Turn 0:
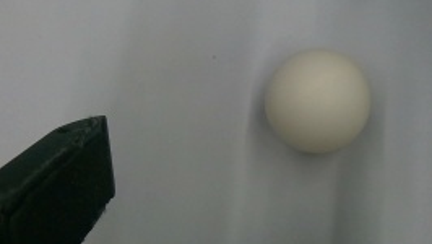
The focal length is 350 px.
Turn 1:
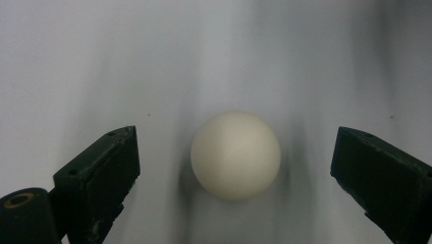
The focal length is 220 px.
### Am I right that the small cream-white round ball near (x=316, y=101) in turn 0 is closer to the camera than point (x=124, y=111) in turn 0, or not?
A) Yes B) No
A

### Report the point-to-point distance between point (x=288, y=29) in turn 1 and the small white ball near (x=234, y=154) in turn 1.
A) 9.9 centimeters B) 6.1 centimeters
A

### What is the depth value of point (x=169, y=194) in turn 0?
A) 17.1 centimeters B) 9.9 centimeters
A

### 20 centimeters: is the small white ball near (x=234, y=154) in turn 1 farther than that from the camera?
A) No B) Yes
A

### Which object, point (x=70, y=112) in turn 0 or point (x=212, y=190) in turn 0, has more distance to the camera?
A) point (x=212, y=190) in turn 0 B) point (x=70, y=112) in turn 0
B

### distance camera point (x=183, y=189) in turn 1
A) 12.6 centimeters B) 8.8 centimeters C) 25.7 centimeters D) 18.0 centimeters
A

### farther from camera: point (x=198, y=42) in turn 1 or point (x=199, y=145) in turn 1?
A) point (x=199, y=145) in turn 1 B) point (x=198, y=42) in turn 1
B

